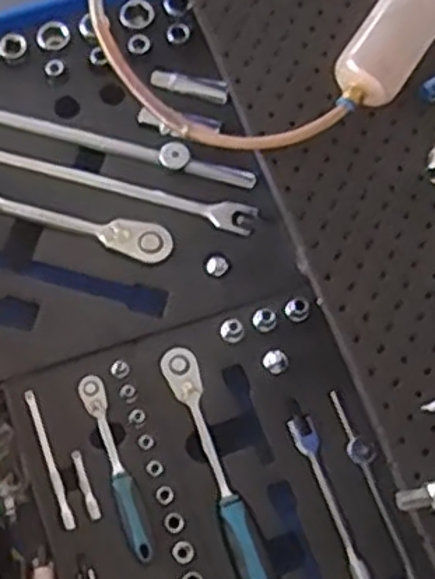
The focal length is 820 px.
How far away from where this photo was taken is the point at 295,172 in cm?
56.3

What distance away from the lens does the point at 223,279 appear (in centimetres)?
62.1

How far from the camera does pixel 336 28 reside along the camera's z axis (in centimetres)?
60.9

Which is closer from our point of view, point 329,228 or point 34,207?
point 329,228

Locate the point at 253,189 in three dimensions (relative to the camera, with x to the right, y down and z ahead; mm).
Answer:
(29, -79, 649)

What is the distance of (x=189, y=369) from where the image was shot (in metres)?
0.594

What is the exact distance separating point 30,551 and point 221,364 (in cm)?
19.0

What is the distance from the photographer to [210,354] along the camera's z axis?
599 millimetres

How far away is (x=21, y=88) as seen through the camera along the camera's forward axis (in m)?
0.662

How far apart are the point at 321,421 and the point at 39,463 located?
0.201 meters

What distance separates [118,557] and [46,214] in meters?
0.259

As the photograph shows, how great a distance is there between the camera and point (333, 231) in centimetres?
55.0

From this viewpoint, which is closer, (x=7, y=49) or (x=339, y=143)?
(x=339, y=143)

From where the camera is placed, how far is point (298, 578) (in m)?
0.547

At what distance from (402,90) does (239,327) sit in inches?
7.98

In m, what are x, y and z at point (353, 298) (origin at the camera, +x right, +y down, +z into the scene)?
(0.088, 0.006, 0.534)

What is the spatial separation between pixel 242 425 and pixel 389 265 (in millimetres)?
153

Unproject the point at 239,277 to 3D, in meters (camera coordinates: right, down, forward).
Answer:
(0.017, -0.009, 0.622)

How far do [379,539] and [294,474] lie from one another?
7.2cm

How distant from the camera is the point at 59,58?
668mm
